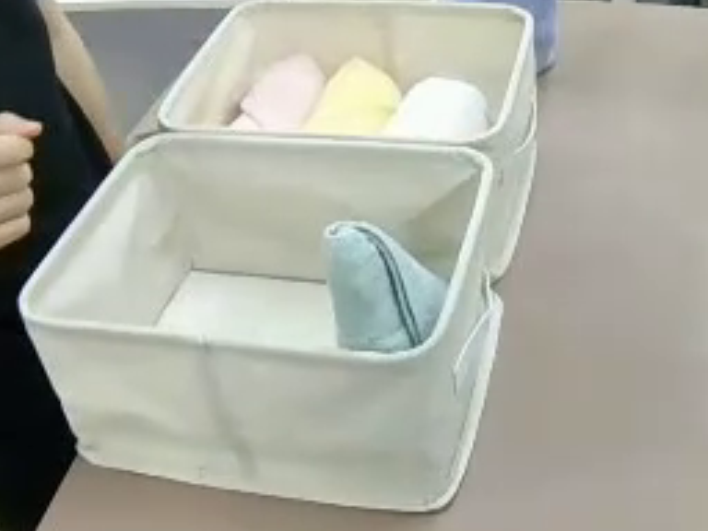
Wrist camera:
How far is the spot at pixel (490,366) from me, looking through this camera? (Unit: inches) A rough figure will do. 28 in
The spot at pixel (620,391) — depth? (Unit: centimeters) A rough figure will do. 69 cm
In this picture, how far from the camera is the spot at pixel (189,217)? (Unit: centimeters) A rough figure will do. 82 cm
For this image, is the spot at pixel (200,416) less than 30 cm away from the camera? no
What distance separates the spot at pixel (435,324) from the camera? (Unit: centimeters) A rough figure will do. 60 cm
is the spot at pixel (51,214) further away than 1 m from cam no
